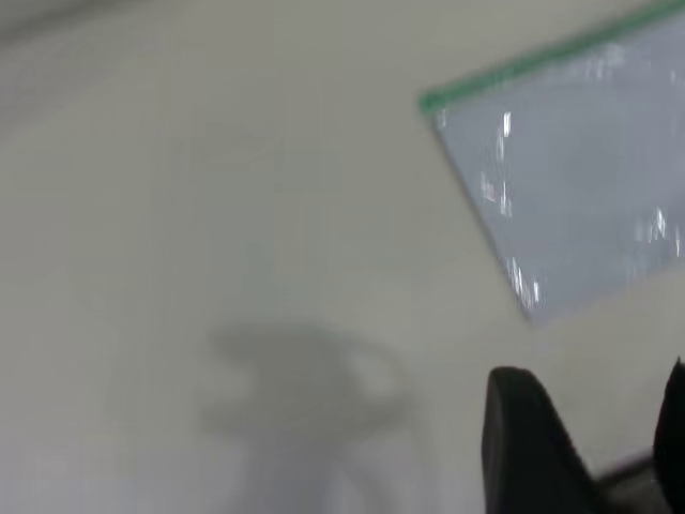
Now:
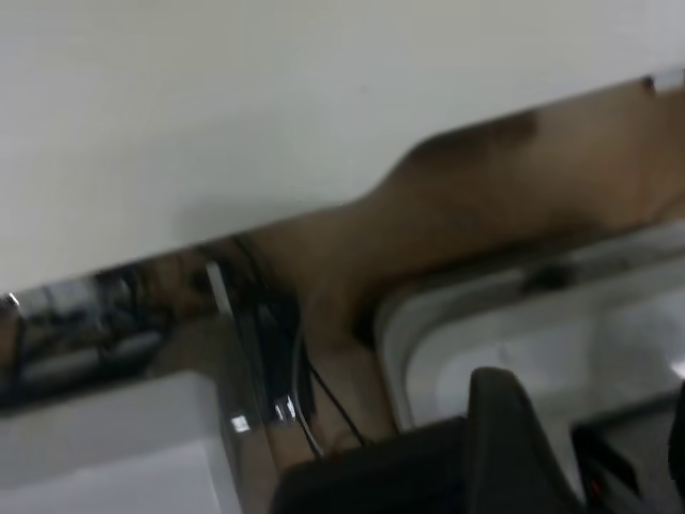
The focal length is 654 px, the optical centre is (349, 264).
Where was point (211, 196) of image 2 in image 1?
out of view
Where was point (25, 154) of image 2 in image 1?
out of view
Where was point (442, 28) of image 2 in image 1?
[472, 455]
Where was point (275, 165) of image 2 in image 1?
out of view
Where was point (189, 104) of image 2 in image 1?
out of view
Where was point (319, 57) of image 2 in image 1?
[391, 489]
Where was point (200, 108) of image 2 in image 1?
out of view
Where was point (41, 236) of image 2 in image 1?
out of view
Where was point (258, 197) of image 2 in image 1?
out of view
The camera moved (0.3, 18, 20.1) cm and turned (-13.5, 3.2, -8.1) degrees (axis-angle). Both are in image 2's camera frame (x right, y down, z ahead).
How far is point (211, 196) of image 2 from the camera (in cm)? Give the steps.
In image 1: out of view, so can't triangulate
Depth ≈ 39.5 cm
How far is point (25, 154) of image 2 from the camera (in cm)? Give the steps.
In image 1: out of view, so can't triangulate
Depth ≈ 38.0 cm
